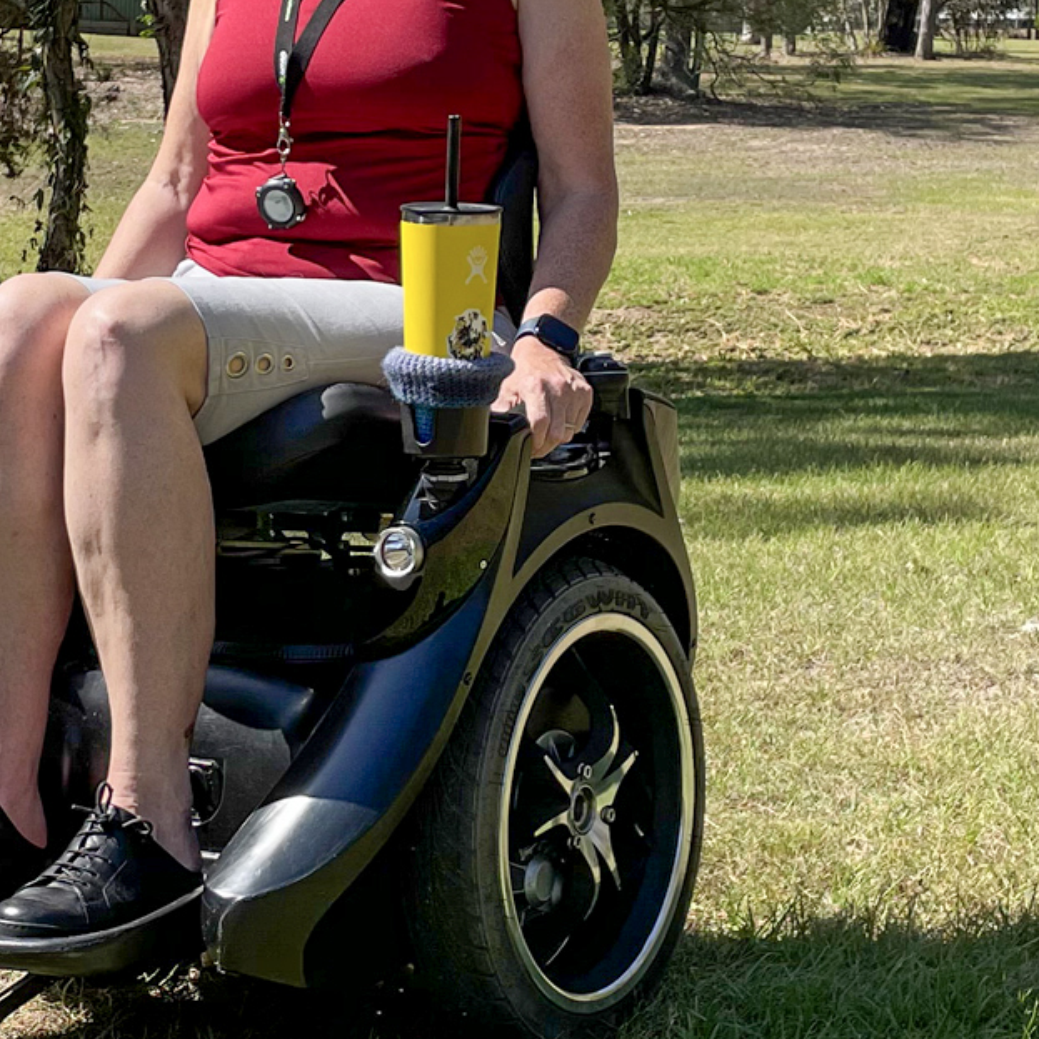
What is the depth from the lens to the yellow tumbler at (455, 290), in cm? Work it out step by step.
Edge pixels: (450, 204), (444, 356)
Physical size parallel to the image plane ≈ 18.6 cm
Apparent size = √((450 - 444)² + (356 - 204)²) = 152 px
Focal length ≈ 2570 px
Distance from the camera = focal length × physical size / apparent size = 2570 × 18.6 / 152 = 314.5 cm
